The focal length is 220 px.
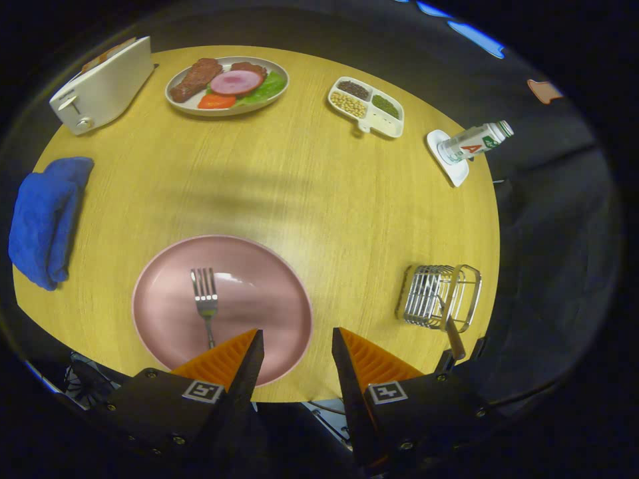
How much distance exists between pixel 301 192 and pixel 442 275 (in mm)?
230

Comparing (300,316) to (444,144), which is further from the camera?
(444,144)

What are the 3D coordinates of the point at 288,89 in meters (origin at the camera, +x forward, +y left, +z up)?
(0.305, 0.050, 0.316)

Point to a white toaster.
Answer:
(102,86)

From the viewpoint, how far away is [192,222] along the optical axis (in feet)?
0.739

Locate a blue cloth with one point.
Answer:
(44, 219)

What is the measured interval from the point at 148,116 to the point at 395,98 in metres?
0.532

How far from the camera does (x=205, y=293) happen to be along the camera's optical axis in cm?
21.0

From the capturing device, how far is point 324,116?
1.048ft

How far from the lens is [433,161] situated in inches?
16.00

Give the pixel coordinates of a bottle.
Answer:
(475,140)

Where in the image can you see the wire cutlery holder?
(442,297)

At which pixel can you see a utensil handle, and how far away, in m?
(454, 338), 0.190 m

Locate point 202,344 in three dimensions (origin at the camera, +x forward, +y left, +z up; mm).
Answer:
(198, 134, -138)

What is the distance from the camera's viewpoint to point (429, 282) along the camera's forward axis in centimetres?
27.9

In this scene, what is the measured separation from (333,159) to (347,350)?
11.40 inches

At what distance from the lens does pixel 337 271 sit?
0.920 ft

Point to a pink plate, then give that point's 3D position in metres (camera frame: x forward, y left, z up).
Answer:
[166, 319], at (0.186, 0.172, -0.103)

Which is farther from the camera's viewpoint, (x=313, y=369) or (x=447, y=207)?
(x=447, y=207)

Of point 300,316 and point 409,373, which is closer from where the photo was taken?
point 409,373

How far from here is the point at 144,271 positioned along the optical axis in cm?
17.1

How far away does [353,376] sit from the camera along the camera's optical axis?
86mm

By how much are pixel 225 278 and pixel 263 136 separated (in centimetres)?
22.7
